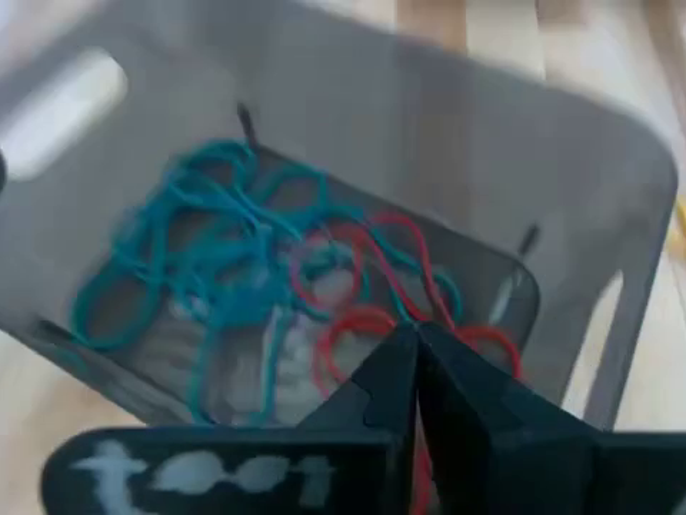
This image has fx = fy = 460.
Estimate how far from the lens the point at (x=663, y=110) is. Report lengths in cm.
23.0
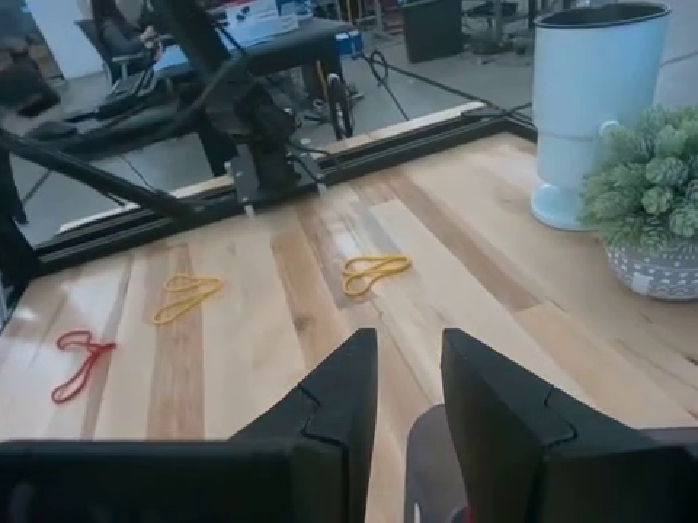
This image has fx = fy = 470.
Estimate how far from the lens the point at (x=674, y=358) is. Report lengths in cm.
32.2
